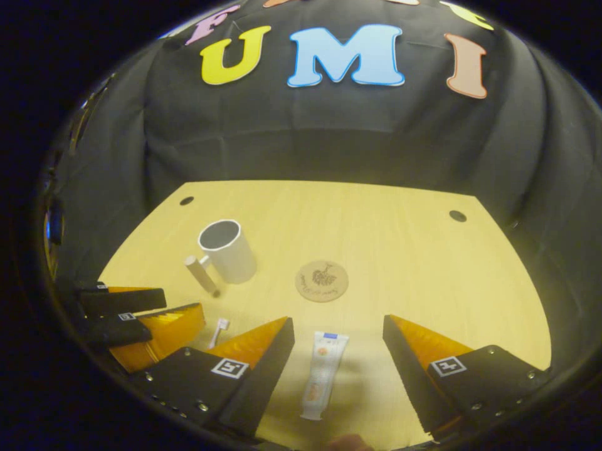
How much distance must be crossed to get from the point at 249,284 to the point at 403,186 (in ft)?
1.901

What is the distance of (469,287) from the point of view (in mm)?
259

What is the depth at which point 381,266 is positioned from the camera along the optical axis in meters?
0.345

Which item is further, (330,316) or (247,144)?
(247,144)

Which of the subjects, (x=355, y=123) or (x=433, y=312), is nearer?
(x=433, y=312)

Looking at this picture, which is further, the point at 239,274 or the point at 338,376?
the point at 239,274

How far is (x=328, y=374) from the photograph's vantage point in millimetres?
175

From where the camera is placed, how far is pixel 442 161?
0.498 m

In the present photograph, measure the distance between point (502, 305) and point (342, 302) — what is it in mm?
319

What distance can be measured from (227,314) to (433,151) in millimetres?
714

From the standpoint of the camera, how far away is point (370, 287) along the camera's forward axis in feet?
1.015

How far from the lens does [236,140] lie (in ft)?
2.238

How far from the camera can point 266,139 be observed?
657mm

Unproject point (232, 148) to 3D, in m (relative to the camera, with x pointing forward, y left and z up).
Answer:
(0.707, 0.282, 0.336)

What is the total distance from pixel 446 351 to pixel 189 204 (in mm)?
749

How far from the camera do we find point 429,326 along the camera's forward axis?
0.226 m

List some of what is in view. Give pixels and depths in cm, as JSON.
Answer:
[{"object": "toothbrush", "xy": [221, 326], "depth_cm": 26.7}]

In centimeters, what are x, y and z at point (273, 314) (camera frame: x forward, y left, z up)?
(28.6, 4.9, -15.7)
